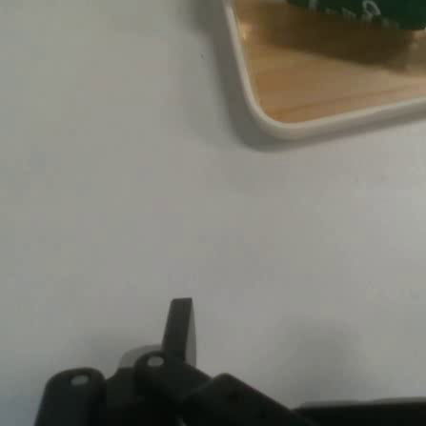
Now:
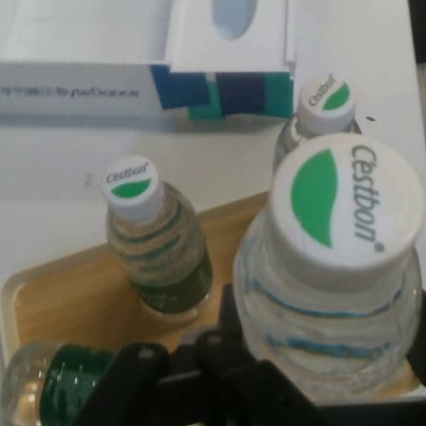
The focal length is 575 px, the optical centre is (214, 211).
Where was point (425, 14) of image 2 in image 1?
out of view
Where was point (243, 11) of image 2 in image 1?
out of view
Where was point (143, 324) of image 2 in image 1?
out of view
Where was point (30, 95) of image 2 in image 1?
out of view
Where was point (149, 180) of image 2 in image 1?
out of view
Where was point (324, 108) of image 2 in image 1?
out of view
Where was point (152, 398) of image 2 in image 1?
out of view
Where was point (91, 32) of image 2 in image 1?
out of view
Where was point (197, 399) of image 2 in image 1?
out of view
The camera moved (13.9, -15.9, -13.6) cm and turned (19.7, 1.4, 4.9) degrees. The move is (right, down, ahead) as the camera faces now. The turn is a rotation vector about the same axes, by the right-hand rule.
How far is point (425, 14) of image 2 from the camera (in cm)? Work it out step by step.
Match in image 1: out of view, so can't triangulate
Depth: about 116.7 cm
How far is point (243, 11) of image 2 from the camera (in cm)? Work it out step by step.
Match in image 1: out of view, so can't triangulate
Depth: about 53.8 cm
